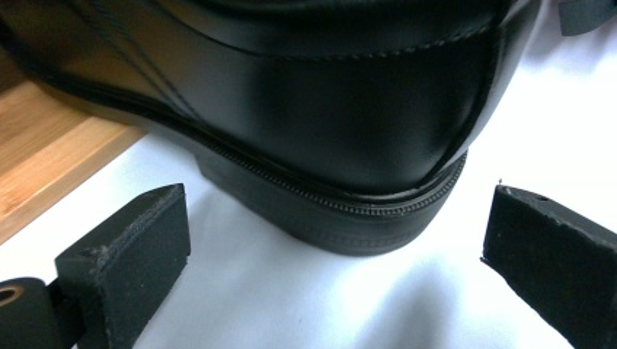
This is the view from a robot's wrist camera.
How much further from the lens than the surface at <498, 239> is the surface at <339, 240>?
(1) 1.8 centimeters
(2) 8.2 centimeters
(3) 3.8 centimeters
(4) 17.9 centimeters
3
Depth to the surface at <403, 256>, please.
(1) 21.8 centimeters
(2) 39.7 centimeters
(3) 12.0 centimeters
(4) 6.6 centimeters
3
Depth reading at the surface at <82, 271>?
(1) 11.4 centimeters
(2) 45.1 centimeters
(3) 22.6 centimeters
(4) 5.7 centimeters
4
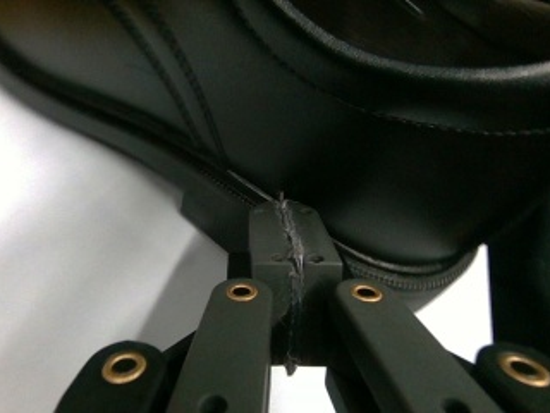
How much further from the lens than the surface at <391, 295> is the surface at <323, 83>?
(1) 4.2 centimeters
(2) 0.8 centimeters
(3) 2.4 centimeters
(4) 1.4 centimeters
3
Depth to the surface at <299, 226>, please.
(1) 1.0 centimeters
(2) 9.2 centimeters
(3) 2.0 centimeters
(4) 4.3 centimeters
2
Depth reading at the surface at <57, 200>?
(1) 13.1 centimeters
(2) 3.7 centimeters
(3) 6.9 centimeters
1
